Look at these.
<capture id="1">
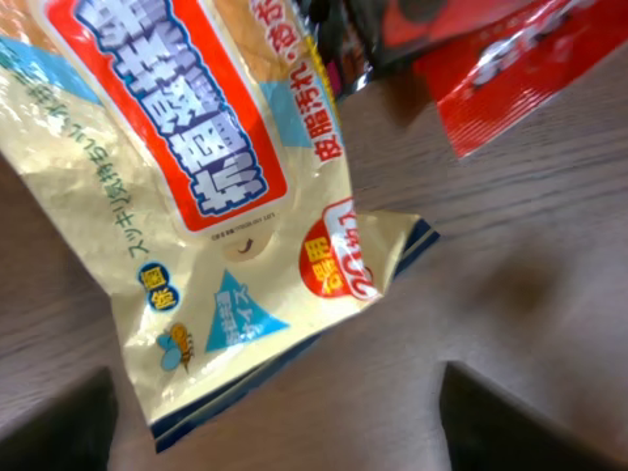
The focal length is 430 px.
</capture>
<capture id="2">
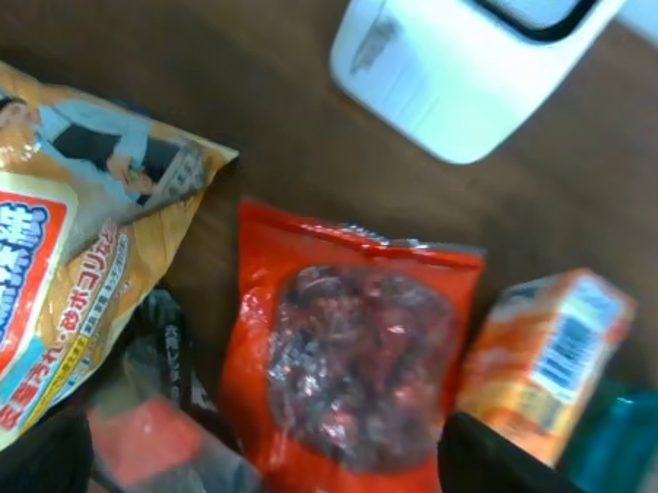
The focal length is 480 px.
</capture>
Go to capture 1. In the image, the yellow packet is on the left.
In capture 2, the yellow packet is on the right.
